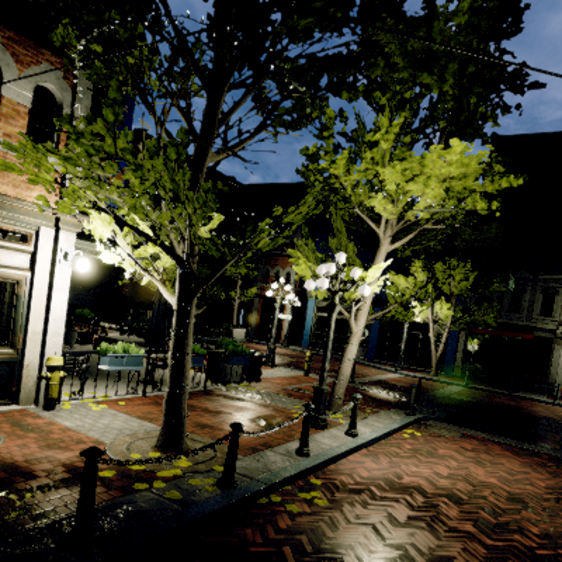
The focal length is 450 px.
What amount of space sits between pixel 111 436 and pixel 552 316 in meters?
24.8

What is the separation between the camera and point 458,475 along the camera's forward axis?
7578mm

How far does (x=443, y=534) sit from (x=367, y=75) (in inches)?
369

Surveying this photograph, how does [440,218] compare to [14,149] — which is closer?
[14,149]

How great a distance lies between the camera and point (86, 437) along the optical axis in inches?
265

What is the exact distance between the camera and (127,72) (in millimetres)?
6319

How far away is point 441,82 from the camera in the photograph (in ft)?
30.8

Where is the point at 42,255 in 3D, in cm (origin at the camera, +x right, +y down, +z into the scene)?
(-413, -40, 810)

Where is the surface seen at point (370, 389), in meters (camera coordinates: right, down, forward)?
(3.31, 4.07, 16.08)

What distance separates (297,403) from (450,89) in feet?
25.7

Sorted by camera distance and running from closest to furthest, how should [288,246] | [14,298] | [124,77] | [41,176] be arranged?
1. [41,176]
2. [124,77]
3. [14,298]
4. [288,246]

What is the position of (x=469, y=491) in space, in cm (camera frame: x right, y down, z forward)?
(308, 343, 685)

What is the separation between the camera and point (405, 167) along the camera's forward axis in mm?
9383

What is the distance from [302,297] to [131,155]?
30196mm

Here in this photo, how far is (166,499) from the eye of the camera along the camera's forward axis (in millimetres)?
4906

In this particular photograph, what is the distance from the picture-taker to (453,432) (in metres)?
11.1

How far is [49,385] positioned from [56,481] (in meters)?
3.06

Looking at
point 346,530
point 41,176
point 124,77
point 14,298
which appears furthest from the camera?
point 14,298

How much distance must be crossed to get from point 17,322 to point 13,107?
3475 millimetres

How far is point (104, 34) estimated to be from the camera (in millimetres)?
5985

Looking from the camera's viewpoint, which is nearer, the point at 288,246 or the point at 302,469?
the point at 302,469

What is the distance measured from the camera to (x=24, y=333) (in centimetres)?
797

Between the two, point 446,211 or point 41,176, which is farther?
point 446,211
